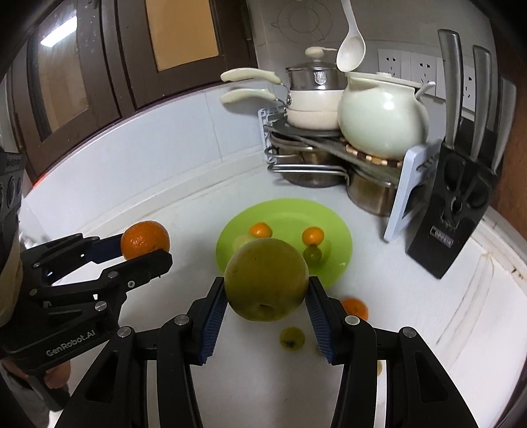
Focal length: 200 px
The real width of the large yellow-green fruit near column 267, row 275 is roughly 4.4cm.
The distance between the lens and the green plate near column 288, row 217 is 38.2cm.
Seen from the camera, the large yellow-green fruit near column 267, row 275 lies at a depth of 9.6cm.
